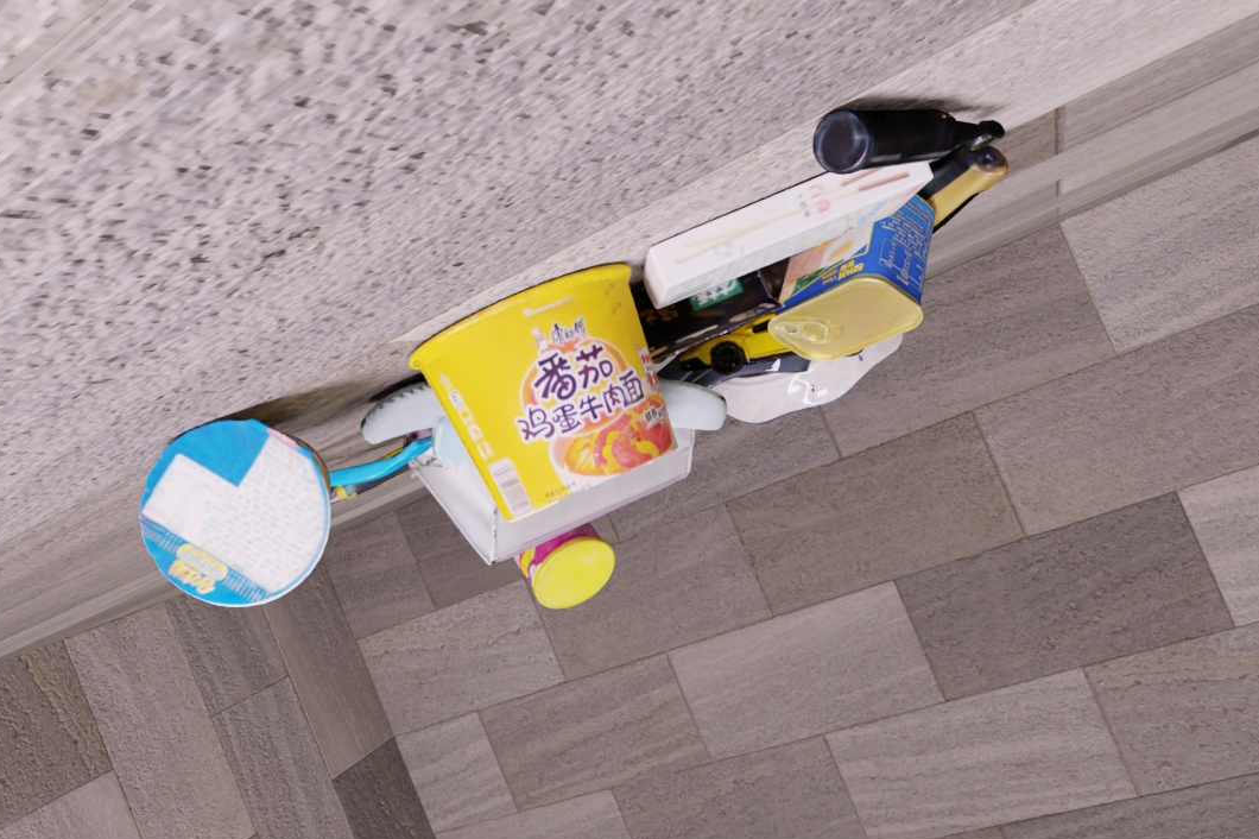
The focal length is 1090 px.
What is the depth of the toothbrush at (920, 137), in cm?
52.5
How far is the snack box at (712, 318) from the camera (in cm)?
73.7
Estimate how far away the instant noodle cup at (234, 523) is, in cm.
61.9
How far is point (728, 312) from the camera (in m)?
0.837
